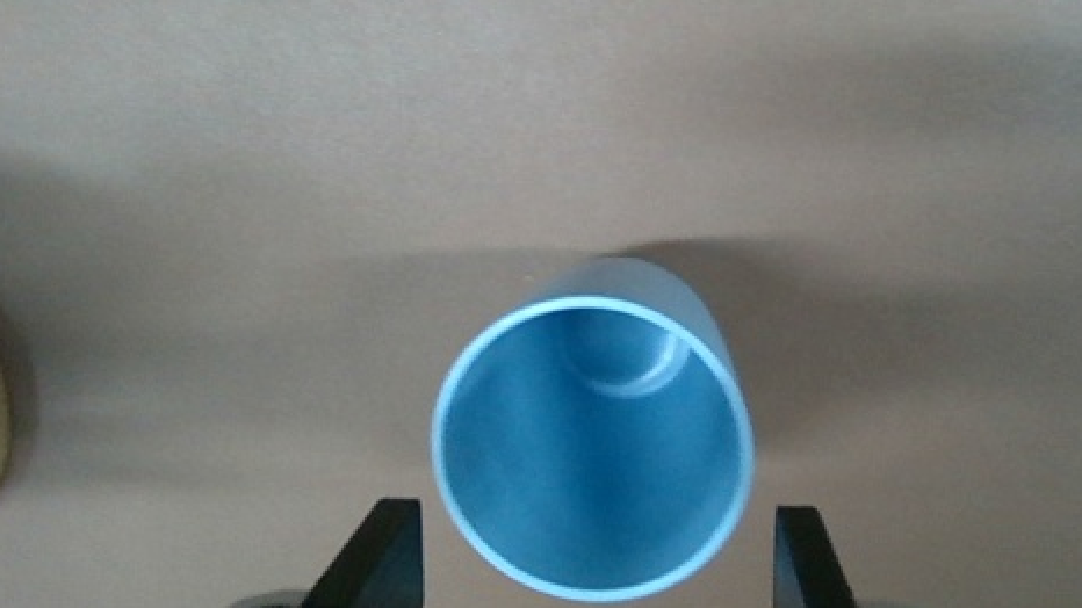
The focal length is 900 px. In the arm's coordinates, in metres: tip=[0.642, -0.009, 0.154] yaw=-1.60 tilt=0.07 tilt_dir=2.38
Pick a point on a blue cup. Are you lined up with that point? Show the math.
Blue cup: at (590, 414)
Going straight down, the gripper lands at: (646, 349)
Offset right in the image ≈ -0.018 m
Offset up in the image ≈ -0.020 m
Image right, in the arm's axes = (cos(yaw), sin(yaw)) = (cos(-1.60), sin(-1.60)) = (-0.029, -1.000)
Image up, in the arm's axes = (-sin(yaw), cos(yaw)) = (1.000, -0.029)
Move = offset right * image right + offset up * image up = -0.018 * (-0.029, -1.000) + (-0.020) * (1.000, -0.029) = (-0.019, 0.019) m
Goal = tip + move = (0.642, -0.009) + (-0.019, 0.019) = (0.623, 0.010) m
Length of the move = sqrt((-0.019)^2 + 0.019^2) = 0.027 m
Lined up (within 0.02 m)? 0.027 >= 0.02, so no
